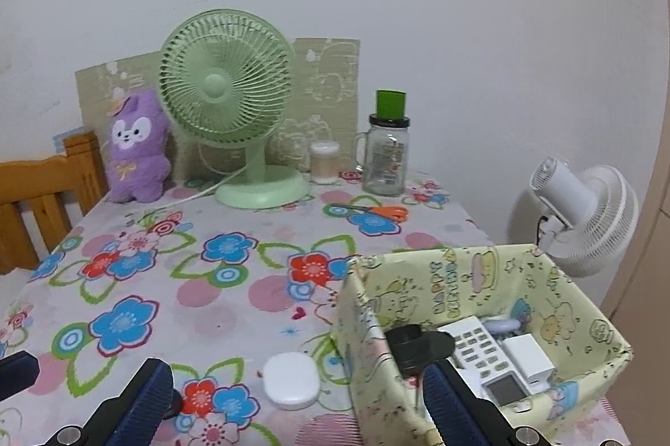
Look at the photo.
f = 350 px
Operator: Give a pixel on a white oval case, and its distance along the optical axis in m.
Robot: [291, 380], 0.268 metres
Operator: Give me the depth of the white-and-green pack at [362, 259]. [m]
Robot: no white-and-green pack visible
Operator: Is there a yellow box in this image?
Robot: yes
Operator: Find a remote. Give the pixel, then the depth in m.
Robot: [474, 348], 0.267 metres
